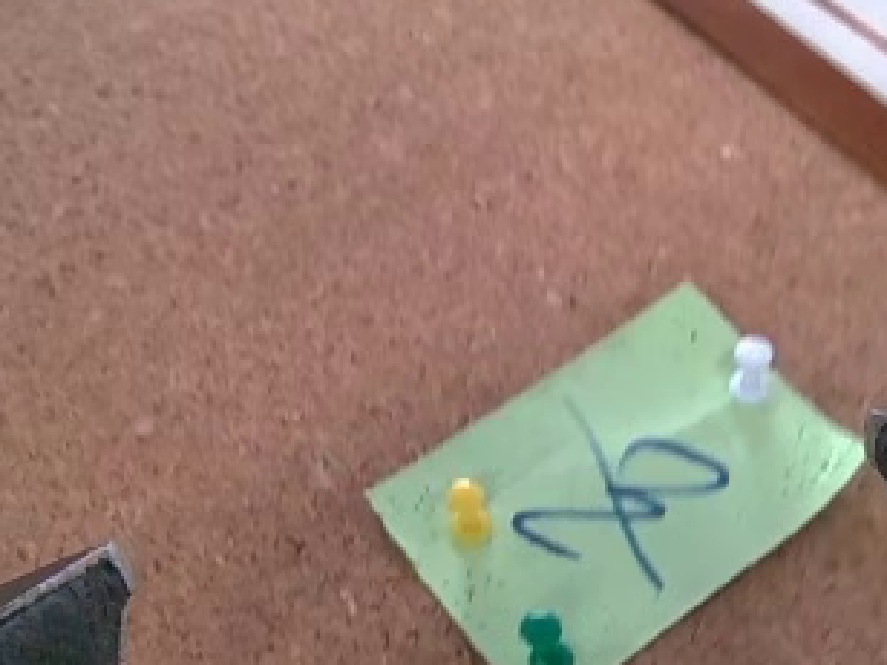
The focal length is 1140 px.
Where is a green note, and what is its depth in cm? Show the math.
Pixel: (640, 436)
Edges: (542, 380), (708, 597)
Apparent size = sqrt((708 - 542)**2 + (597 - 380)**2) = 273 px
True size ~ 5.2 cm
Depth = focal length * true size / apparent size = 1140 * 5.2 / 273 = 21.7 cm
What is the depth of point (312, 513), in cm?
20.9
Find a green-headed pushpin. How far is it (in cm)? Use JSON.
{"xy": [551, 654], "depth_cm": 19.1}
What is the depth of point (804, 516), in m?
0.205
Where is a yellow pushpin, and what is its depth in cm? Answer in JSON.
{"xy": [467, 496], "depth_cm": 20.5}
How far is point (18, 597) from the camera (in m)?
0.085
